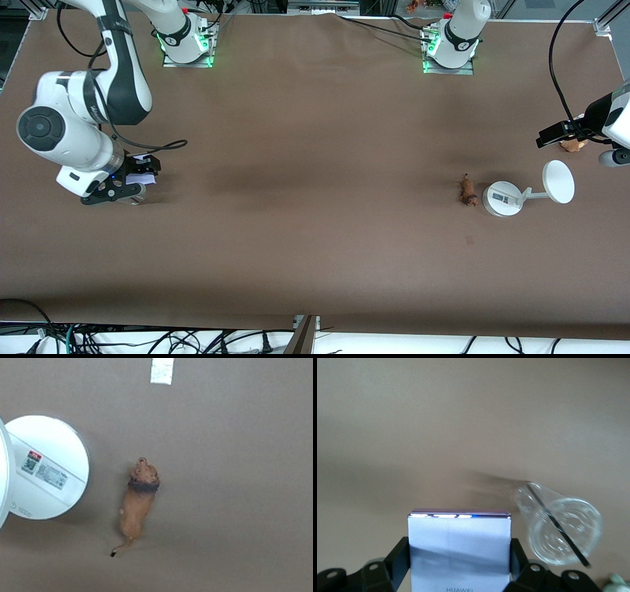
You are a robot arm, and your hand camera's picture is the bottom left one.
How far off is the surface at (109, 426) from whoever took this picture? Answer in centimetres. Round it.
53

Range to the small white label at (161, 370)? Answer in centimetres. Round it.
53

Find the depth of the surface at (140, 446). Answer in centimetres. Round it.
54

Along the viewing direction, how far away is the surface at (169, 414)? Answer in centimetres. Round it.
54

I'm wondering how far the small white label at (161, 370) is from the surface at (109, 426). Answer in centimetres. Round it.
9

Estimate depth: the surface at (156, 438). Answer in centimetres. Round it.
54

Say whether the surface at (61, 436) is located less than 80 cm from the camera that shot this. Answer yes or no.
Yes.

